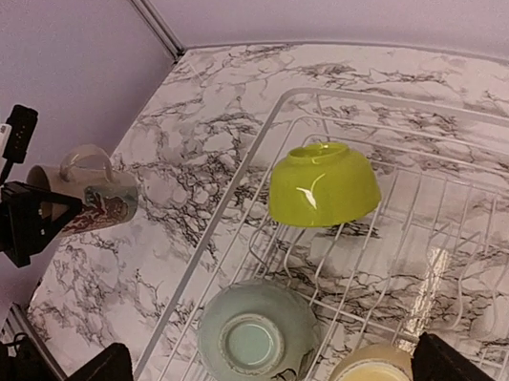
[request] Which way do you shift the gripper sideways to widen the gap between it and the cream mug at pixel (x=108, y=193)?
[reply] right
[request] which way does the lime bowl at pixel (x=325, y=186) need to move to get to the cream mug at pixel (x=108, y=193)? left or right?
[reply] left
